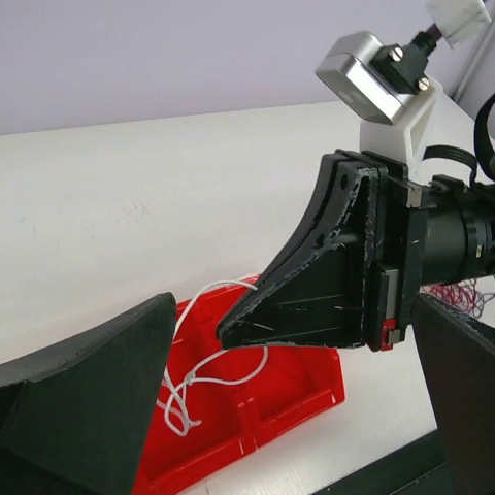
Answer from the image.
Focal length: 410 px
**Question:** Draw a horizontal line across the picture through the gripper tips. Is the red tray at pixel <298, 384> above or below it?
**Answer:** below

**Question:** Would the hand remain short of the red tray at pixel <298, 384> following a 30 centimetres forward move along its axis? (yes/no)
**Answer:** no

